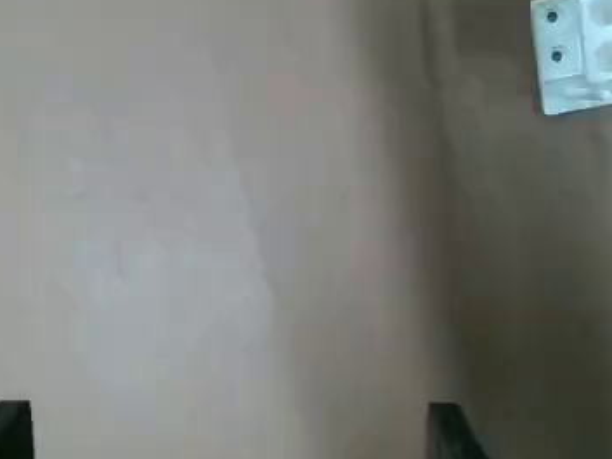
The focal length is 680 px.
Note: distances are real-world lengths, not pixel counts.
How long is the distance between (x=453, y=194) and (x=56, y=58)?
0.370m

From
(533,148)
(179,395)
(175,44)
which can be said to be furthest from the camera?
(179,395)

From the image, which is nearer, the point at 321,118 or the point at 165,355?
the point at 321,118

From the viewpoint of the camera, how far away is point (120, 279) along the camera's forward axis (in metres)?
0.614

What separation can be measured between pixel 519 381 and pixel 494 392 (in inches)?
0.99

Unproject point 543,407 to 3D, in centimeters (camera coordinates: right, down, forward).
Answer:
(22.8, 17.2, 67.0)

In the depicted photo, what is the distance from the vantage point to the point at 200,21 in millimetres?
562

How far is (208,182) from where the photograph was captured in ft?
1.959

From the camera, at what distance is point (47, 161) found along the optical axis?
58.4 cm

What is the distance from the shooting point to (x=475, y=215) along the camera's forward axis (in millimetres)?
619

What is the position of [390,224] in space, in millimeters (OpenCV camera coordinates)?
(76, -5, 617)

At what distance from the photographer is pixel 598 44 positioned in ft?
1.615

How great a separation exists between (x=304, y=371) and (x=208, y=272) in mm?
132

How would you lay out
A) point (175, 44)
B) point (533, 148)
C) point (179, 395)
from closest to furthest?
point (175, 44) → point (533, 148) → point (179, 395)

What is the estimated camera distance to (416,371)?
654mm

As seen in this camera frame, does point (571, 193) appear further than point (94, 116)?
Yes

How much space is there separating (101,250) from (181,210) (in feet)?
0.271

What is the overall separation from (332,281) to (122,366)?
21.4 centimetres

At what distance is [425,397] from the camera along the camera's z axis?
2.168 feet

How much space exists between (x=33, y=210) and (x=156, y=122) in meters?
0.139

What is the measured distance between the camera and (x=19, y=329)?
620mm

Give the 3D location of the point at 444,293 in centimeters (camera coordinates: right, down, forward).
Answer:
(12.8, 5.9, 63.6)

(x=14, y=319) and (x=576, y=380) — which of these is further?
(x=576, y=380)
